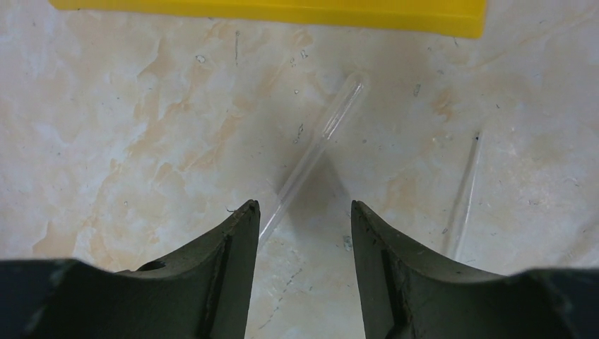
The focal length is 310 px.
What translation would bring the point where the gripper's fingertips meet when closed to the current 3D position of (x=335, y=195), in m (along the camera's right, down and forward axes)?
(0.017, -0.006, 0.014)

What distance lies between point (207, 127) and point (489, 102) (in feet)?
0.48

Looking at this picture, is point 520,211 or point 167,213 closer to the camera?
point 520,211

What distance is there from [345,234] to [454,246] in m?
0.06

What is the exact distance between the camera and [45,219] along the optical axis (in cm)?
20.8

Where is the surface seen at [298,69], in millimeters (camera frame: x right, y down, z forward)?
(-3, -52, 158)

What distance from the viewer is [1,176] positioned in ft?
0.69

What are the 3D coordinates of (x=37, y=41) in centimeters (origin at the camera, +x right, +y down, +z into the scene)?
(-16.7, -8.0, 18.9)

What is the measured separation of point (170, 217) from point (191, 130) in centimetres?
5.6

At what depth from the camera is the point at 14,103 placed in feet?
0.66

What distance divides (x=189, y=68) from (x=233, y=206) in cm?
8.2

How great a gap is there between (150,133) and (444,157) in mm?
164

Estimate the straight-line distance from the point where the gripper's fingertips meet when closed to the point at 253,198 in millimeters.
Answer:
37

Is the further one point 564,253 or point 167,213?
point 167,213

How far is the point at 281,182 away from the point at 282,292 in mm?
65

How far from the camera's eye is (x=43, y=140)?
0.20 meters

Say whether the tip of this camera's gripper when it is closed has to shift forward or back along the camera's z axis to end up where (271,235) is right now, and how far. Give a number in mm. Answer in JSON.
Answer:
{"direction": "forward", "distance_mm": 25}

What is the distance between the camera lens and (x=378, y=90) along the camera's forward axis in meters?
0.15

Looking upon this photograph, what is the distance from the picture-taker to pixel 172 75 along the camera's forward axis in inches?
6.82

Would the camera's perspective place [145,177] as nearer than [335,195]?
No

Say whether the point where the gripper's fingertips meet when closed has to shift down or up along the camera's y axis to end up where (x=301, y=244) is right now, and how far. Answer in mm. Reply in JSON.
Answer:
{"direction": "down", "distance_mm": 23}

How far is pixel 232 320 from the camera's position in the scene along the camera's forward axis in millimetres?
91

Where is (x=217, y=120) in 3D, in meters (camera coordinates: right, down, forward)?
(-0.049, -0.028, 0.171)

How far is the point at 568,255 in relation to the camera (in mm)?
143

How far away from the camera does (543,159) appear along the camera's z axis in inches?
5.50
